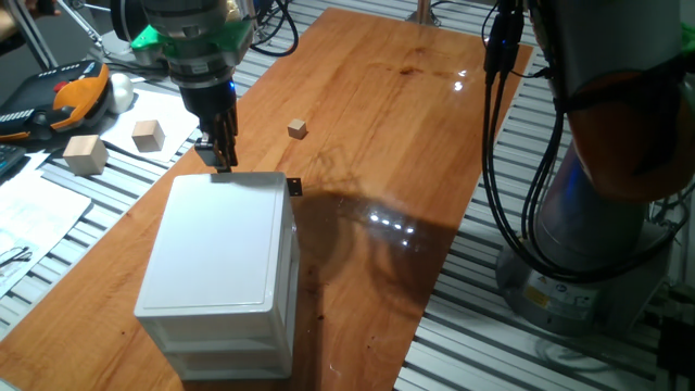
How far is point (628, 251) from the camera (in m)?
0.652
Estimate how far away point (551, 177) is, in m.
0.703
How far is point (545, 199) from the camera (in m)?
0.700
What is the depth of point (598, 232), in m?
0.652
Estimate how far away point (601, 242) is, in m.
0.651
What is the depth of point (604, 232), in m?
0.650
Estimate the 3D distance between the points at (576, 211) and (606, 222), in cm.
3.9
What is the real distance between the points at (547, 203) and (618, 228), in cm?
9.2
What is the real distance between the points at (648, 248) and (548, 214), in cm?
13.3
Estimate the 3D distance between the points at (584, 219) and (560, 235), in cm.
3.6
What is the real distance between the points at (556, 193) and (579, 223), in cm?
5.0
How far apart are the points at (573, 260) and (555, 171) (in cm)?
12.5
